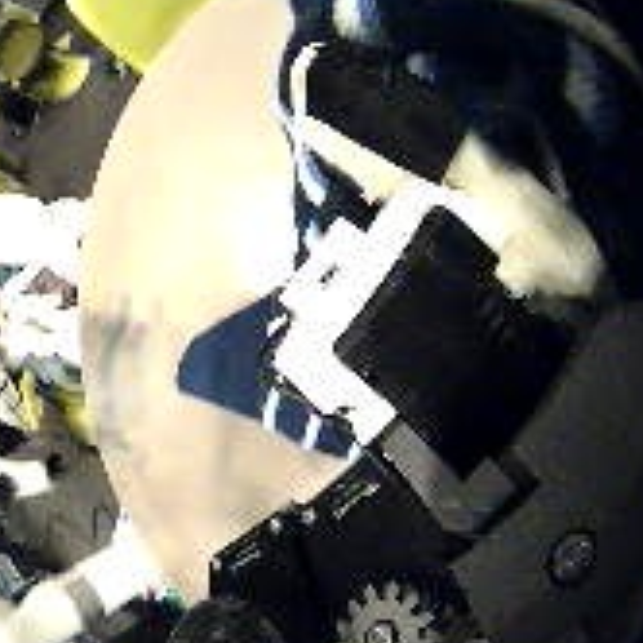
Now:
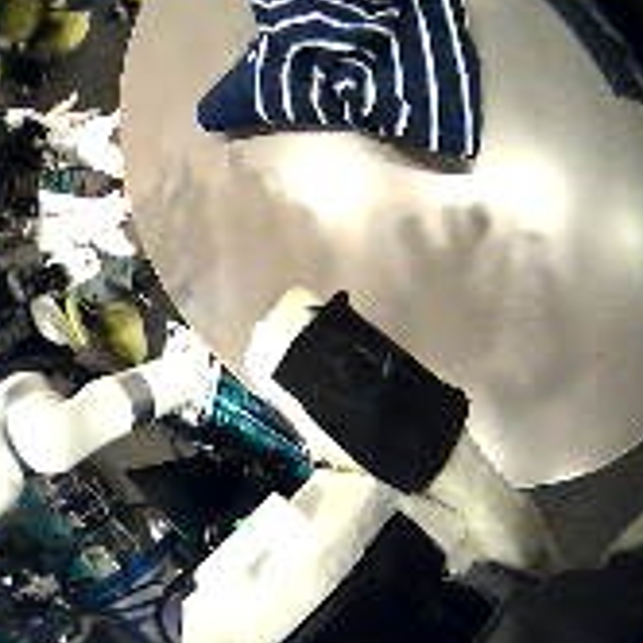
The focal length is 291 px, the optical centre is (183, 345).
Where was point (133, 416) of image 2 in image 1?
[81, 626]
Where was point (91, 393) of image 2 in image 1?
[36, 607]
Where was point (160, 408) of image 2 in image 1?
[110, 606]
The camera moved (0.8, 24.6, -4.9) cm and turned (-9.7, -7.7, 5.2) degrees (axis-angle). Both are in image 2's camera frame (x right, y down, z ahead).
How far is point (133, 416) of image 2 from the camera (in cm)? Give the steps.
In image 1: (81, 626)
Lens distortion: too large to triangulate
Depth ≈ 42.2 cm
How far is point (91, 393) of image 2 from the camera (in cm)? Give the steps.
In image 1: (36, 607)
Lens distortion: too large to triangulate
Depth ≈ 40.8 cm
